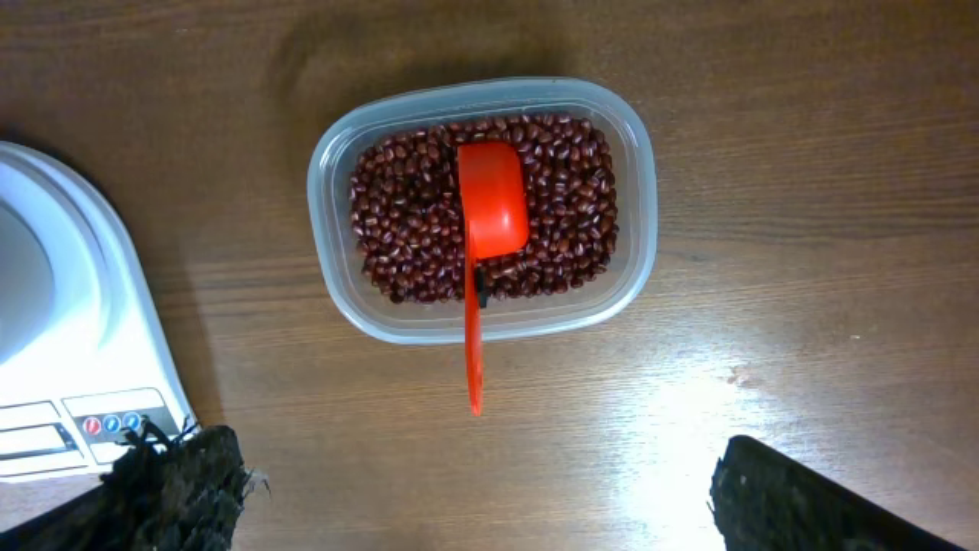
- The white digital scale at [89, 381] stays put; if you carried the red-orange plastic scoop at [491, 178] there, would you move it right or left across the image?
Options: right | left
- left
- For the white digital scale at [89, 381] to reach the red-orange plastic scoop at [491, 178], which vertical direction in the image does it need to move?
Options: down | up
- up
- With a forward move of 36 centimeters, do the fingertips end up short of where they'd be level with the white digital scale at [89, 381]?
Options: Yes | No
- No
